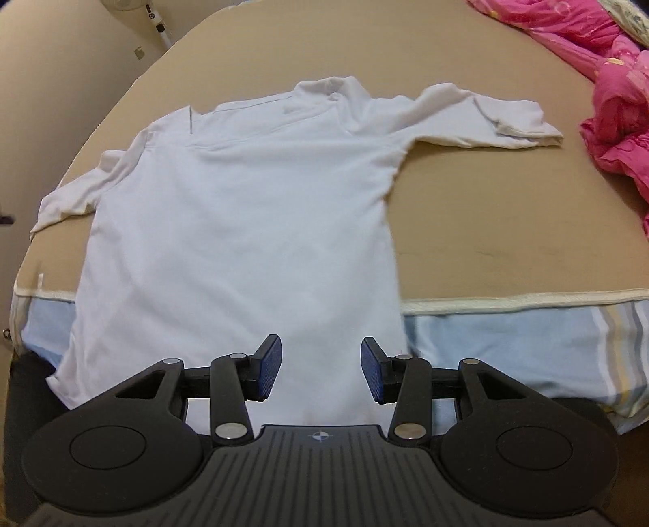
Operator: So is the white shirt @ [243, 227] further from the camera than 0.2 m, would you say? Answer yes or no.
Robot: yes
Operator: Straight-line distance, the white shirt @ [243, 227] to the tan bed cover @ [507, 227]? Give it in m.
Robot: 0.303
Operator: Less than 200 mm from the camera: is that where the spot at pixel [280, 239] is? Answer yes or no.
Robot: no
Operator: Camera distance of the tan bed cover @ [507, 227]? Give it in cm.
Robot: 30.2
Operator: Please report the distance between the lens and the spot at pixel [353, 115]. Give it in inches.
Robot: 15.5
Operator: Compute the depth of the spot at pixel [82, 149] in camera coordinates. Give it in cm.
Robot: 56.8
